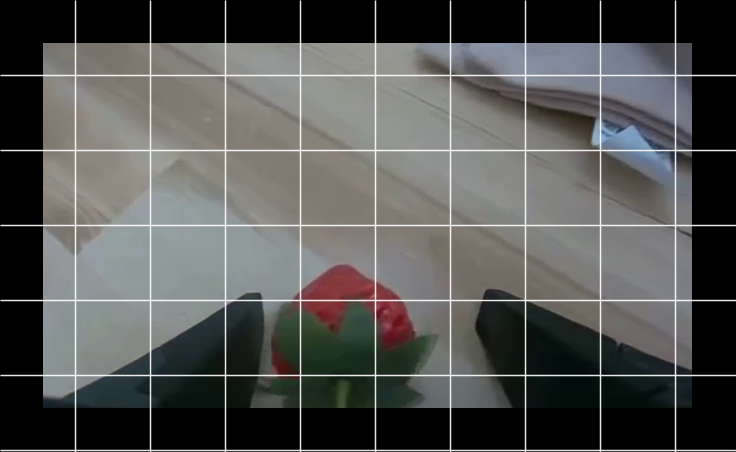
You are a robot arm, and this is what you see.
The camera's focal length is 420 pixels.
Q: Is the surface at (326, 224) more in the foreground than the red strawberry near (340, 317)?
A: No
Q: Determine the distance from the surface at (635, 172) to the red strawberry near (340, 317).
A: About 10.3cm
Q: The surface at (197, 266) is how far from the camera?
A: About 12.0cm
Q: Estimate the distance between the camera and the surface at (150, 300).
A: About 11.5cm
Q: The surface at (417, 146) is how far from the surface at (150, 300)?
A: About 9.3cm
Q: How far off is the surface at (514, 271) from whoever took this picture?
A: About 12.0cm
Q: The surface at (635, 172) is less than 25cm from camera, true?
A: Yes
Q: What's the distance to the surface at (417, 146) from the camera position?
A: About 13.8cm
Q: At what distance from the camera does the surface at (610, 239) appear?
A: About 12.4cm
